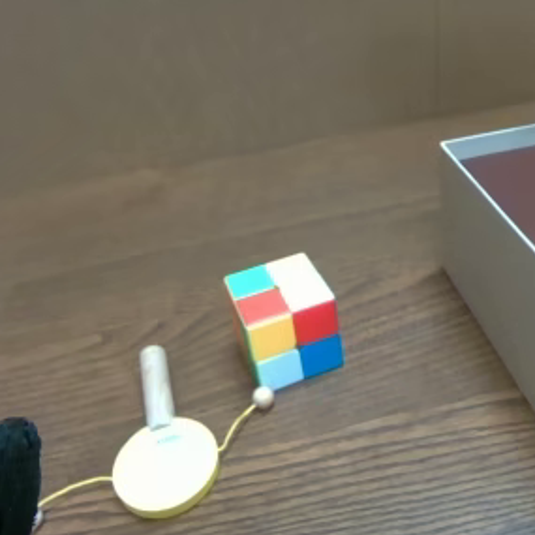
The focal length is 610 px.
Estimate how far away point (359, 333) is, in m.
0.371
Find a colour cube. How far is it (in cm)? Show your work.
Location: (286, 310)
Edge pixels: (269, 263), (306, 376)
Size in the image = √((306 − 269)² + (376 − 263)²) = 119 px
True size ≈ 6.6 cm
Depth = focal length × true size / size in the image = 610 × 6.6 / 119 = 33.8 cm
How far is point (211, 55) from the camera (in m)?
0.557
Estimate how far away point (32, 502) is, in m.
0.094
